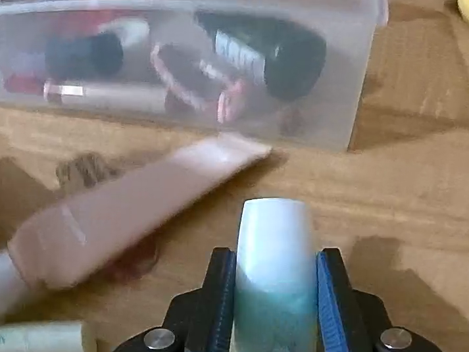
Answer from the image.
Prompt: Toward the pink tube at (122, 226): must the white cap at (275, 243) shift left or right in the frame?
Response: left

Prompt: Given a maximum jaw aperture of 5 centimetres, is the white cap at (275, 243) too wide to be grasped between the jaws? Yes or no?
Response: no

